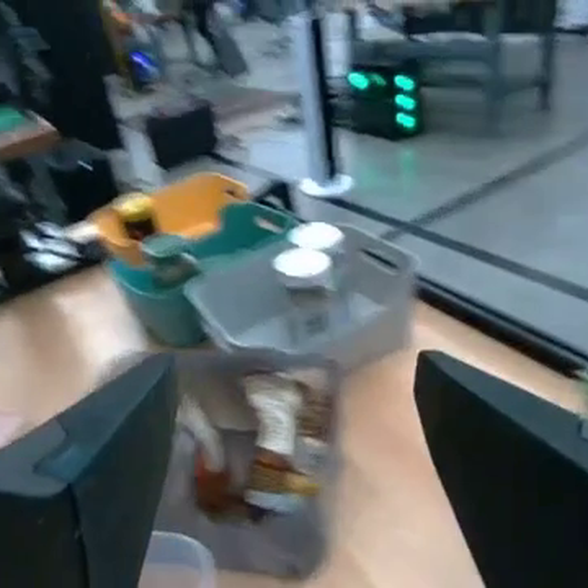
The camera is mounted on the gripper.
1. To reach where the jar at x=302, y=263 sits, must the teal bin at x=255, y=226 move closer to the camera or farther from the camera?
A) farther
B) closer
B
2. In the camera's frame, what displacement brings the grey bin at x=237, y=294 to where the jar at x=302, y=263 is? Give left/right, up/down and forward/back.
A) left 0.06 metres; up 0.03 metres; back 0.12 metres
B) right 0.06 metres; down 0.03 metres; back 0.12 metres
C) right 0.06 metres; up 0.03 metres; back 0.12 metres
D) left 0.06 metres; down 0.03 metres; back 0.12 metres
C
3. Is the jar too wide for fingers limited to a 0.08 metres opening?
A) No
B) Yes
A
